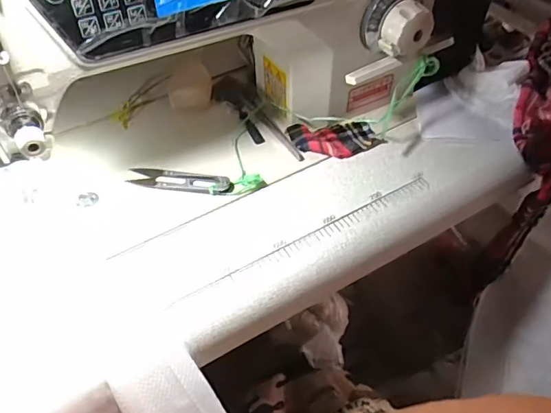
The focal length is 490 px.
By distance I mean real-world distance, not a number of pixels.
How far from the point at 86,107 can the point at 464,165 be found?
0.39 m

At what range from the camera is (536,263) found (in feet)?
1.87

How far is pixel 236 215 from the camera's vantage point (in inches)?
16.88

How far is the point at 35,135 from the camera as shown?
1.058 feet

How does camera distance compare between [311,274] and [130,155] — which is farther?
[130,155]

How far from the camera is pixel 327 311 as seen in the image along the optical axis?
1.855 feet

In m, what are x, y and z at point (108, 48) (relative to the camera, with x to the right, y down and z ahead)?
(-0.112, -0.106, 0.329)

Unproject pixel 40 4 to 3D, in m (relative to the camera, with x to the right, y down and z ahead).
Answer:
(-0.140, -0.120, 0.293)

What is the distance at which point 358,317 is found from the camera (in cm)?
97.1

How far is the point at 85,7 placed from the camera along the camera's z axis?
30.6cm

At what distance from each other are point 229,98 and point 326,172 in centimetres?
14.5

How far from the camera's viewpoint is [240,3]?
0.35 m

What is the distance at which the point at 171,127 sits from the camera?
51.0cm

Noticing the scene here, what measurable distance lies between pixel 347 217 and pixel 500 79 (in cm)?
21.7

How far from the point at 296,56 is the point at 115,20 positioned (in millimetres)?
163

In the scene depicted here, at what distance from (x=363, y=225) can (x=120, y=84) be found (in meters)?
0.32

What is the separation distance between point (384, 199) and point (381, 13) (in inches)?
6.22

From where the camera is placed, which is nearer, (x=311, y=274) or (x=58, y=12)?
(x=58, y=12)

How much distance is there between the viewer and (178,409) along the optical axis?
0.35m

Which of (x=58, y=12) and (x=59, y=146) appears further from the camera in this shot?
(x=59, y=146)

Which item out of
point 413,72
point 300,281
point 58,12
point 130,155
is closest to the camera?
point 58,12

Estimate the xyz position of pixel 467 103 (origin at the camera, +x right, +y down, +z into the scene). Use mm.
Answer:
(195, -104, 502)

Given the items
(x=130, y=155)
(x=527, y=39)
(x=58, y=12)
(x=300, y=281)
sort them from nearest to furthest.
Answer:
(x=58, y=12), (x=300, y=281), (x=130, y=155), (x=527, y=39)
